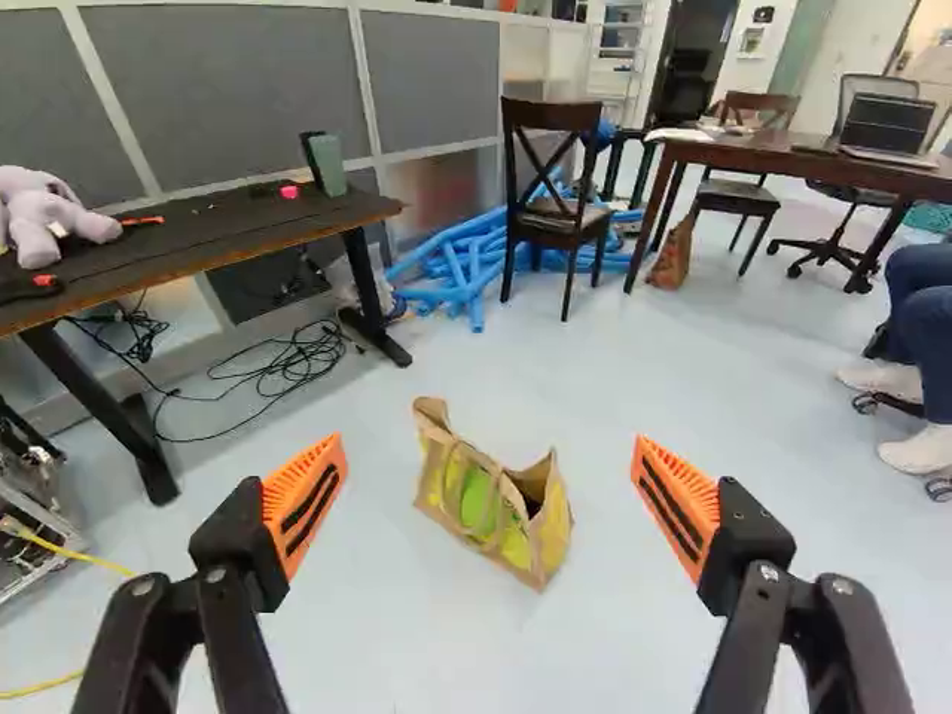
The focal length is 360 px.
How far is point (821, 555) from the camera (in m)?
0.954
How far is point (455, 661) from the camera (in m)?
0.785
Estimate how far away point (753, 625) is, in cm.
9.2
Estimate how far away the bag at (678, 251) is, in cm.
201.8
